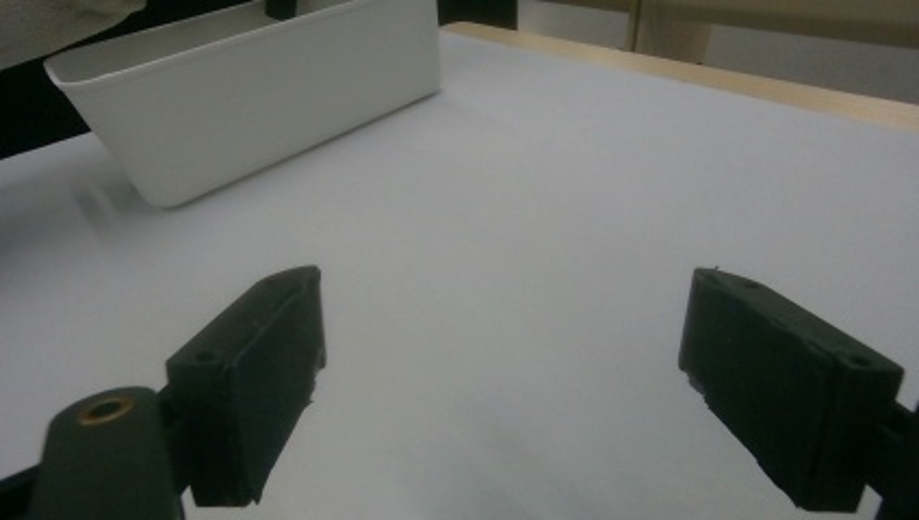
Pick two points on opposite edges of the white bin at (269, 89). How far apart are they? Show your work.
Physical size: about 25.8 cm
Opposite edges: (96, 135), (437, 42)
Size in the image = sqrt((437 - 96)^2 + (135 - 42)^2) = 353 px
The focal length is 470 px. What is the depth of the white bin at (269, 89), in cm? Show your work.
Depth = focal length * physical size / size in the image = 470 * 25.8 / 353 = 34.4 cm
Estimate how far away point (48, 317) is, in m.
0.263
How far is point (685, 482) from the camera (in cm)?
16.4
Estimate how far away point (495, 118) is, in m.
0.390
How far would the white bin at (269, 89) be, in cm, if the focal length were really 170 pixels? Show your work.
Depth = focal length * physical size / size in the image = 170 * 25.8 / 353 = 12.4 cm
